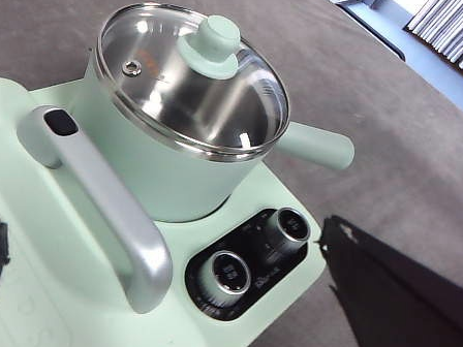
The chrome handle located at (101, 202) sits on which side of the fingers, left or right? Reply in plain English.
In this image, the chrome handle located at (101, 202) sits on the gripper's left.
Depth reading at the chrome handle located at (101, 202)? In cm, please. A rough figure will do. Reply in plain English.
The chrome handle located at (101, 202) sits 27 cm from the camera.
